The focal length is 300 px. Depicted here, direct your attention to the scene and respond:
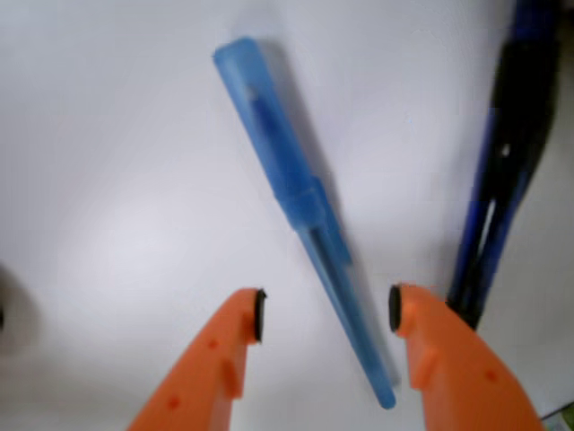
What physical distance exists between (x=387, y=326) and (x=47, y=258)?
4.33 inches

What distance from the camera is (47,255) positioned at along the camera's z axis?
0.277 ft

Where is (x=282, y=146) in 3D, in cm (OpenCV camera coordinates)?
(-0.3, -1.6, 6.6)

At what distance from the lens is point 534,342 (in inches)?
4.92

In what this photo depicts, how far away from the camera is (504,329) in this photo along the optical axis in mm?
119

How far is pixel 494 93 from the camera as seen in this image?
0.210ft

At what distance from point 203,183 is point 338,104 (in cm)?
3.7

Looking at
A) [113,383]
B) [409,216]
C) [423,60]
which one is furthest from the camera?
[113,383]

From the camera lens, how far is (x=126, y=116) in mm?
64

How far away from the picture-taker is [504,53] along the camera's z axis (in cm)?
6.0

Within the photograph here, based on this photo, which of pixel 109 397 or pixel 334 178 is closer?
pixel 334 178

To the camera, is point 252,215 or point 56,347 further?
point 56,347

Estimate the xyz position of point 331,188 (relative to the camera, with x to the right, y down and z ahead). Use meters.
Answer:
(0.009, -0.008, 0.078)

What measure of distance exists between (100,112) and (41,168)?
2.1 cm

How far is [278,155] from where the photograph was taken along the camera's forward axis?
67 mm

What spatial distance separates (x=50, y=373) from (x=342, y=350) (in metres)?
0.113

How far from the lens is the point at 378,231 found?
0.087 metres

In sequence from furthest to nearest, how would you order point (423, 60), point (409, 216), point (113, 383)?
point (113, 383)
point (409, 216)
point (423, 60)

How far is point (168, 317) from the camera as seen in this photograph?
0.103 metres

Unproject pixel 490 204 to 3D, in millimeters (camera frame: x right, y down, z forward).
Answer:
(47, -4, 75)

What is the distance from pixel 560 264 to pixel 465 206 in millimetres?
47
